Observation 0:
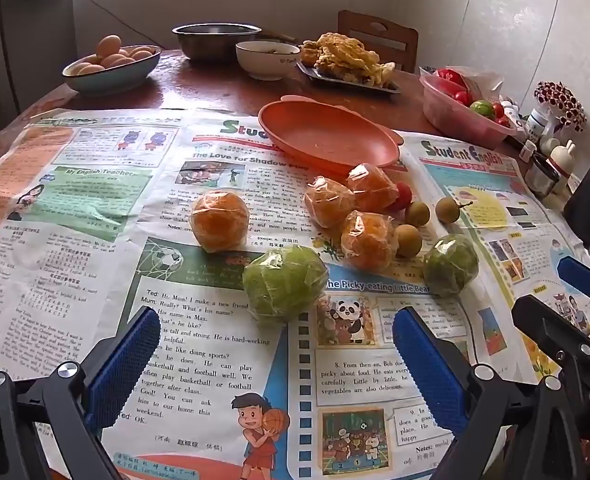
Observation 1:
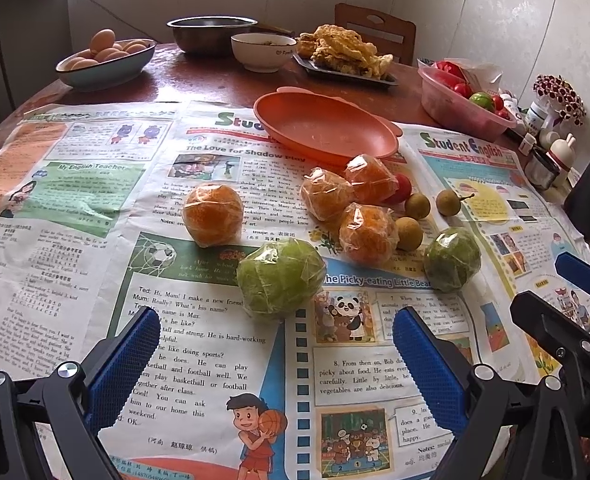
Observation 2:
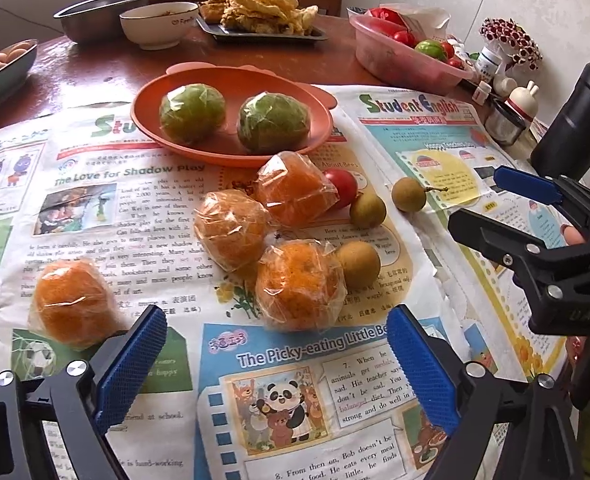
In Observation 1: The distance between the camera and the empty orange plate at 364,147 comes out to 12.0 inches.
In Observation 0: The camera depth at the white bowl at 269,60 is 15.8 inches.
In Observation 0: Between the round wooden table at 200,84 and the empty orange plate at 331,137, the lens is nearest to the empty orange plate.
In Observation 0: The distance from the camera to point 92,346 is 5.3 inches.
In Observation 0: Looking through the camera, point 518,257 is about 10.2 inches away.
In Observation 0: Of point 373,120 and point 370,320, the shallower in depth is point 370,320.
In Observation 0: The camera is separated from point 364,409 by 5.6 inches.
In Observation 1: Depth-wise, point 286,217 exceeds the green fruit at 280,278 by 3.0 inches.
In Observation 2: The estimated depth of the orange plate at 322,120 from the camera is 8.4 inches.
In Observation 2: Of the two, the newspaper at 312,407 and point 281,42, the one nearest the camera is the newspaper at 312,407.
